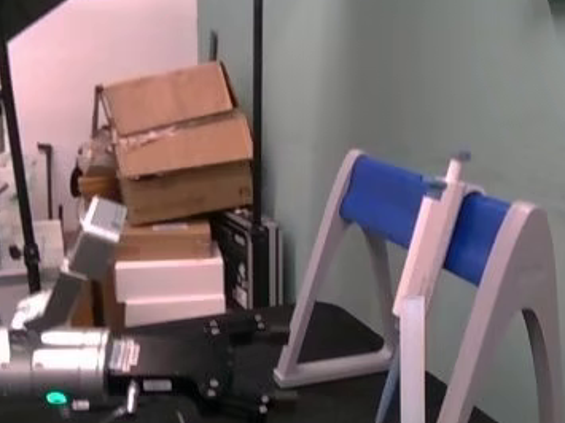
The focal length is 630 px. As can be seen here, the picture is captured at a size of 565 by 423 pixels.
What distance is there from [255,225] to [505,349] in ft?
1.822

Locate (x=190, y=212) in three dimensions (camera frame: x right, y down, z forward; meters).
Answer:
(-0.279, 0.004, 1.999)

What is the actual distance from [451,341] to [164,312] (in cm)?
97.9

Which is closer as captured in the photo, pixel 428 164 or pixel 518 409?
pixel 518 409

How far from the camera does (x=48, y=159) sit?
101.48 inches

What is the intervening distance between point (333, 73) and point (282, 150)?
15.28 inches

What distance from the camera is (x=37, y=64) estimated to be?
2.513 m

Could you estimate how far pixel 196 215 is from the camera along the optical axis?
203.7cm

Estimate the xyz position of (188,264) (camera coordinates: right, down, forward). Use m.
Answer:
(-0.266, 0.156, 1.868)

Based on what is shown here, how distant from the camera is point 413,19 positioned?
1.196m

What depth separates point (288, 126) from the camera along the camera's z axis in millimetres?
1808

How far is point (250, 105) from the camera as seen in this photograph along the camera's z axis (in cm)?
211.4

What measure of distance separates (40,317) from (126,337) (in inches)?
3.22

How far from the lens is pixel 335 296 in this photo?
64.60 inches

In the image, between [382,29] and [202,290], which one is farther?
[202,290]

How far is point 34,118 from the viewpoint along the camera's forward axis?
255.0cm

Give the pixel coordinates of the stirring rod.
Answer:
(416, 360)

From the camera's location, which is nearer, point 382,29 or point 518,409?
point 518,409
